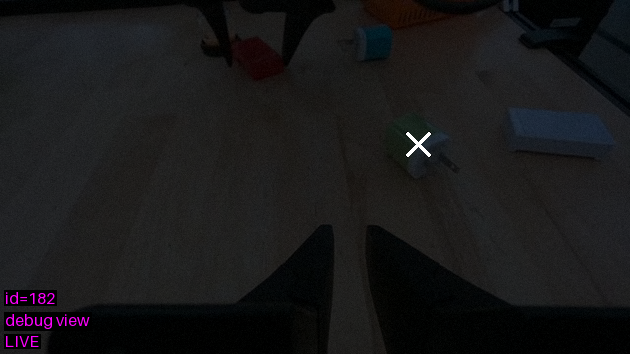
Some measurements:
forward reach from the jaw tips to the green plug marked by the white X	9.9cm
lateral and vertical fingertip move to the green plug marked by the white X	5.3cm to the right, then 0.9cm up
